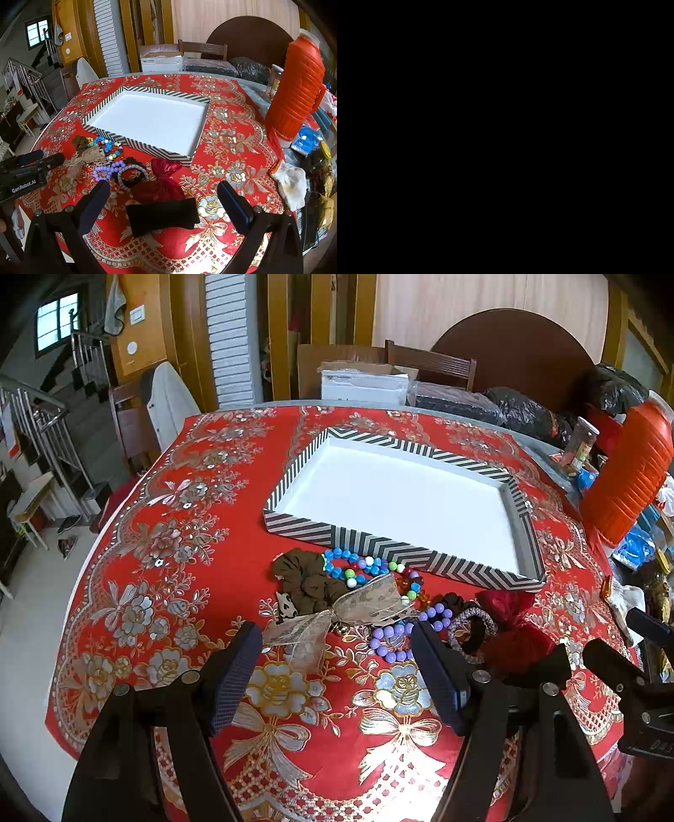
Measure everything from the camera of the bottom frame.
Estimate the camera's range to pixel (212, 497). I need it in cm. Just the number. 33.4
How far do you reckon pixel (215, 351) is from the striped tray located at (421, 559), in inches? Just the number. 47.2
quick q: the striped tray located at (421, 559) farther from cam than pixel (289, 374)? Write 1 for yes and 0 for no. 0
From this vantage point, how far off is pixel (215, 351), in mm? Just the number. 763
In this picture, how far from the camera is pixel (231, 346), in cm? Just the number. 75.5
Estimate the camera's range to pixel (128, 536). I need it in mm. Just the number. 285
